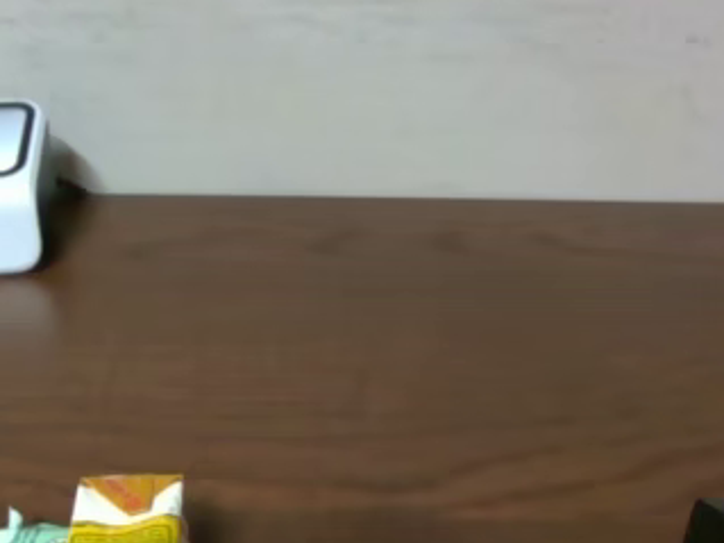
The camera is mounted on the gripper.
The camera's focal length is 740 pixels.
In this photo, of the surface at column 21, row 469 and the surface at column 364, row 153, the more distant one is the surface at column 364, row 153.
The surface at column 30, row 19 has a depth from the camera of 53.9 cm.
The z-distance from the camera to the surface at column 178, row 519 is 23.6 cm.
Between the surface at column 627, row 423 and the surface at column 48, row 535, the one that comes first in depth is the surface at column 48, row 535.
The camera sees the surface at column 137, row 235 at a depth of 53.8 cm.
